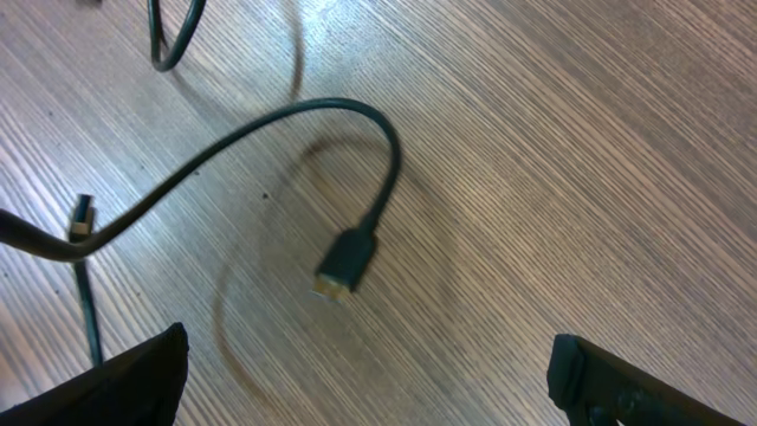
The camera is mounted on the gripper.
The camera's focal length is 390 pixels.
How far to the left or right of where the gripper is pointing is the small plug seen at (345, 262)?
=> left by 1.7 cm
gripper pushed 6.1 cm where it points... still short of the small plug seen at (345, 262)?
[1] Yes [2] No
=> 1
